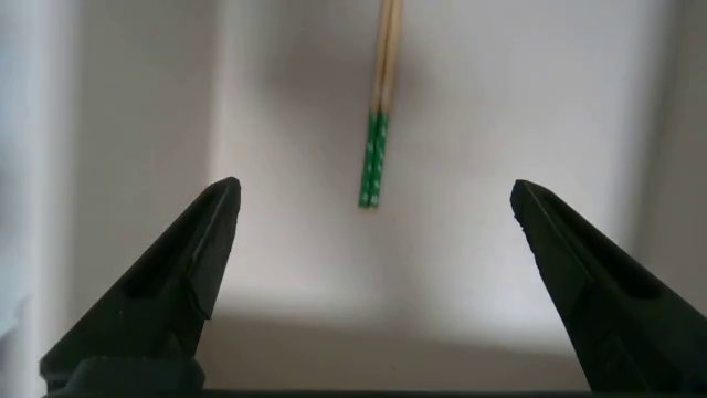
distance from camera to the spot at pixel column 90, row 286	15 centimetres.
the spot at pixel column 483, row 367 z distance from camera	27 centimetres.
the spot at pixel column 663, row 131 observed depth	23 centimetres.
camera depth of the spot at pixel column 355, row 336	28 centimetres.
